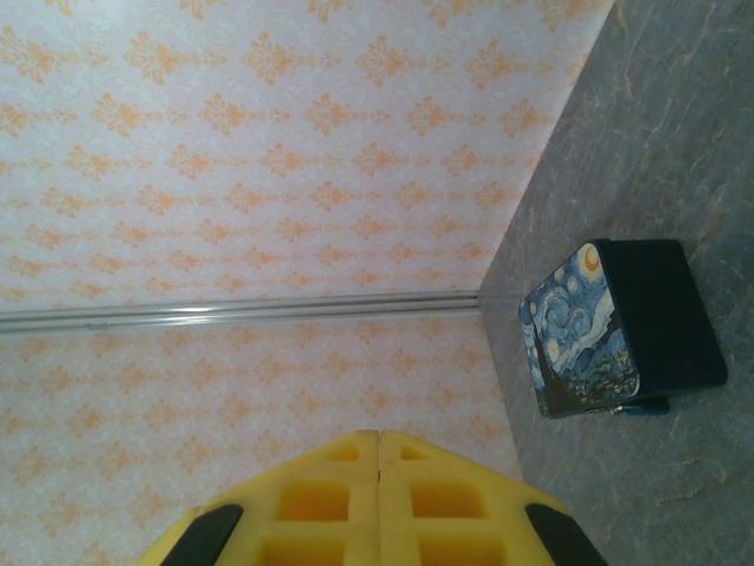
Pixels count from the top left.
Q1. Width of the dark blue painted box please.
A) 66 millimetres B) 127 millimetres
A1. B

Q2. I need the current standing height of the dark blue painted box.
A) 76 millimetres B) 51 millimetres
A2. A

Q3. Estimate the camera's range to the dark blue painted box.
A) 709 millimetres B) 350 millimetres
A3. B

